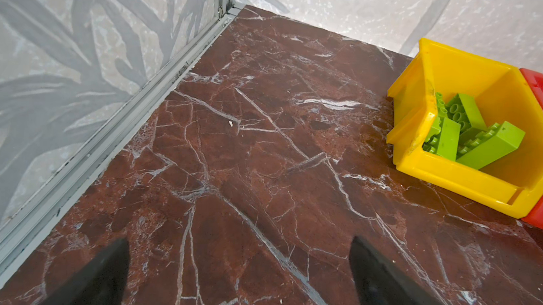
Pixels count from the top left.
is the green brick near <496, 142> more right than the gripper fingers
Yep.
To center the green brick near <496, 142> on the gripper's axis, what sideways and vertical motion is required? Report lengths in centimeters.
Right by 27.3 centimeters / down by 3.3 centimeters.
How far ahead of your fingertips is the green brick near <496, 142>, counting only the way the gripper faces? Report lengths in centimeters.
13.6 centimeters.
